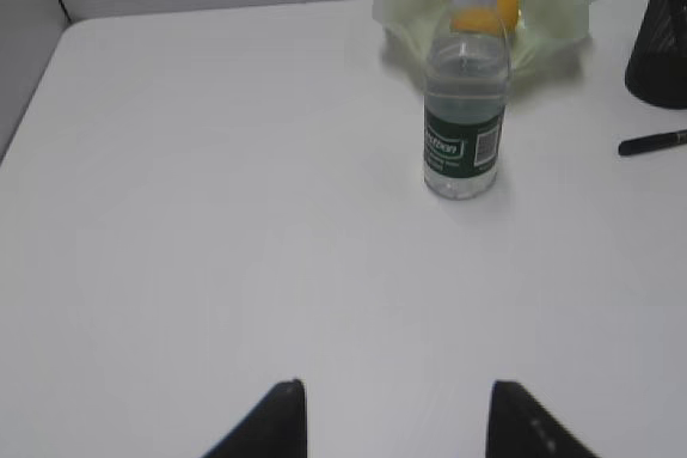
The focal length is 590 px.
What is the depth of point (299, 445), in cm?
11.0
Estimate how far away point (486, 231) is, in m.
0.441
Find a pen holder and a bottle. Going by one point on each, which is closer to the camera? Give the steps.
Pen holder: pixel (686, 42), depth ≈ 47.6 cm
Bottle: pixel (468, 59), depth ≈ 37.8 cm
Comparison: 37.8 < 47.6
Closer: bottle
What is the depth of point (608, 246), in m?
0.429
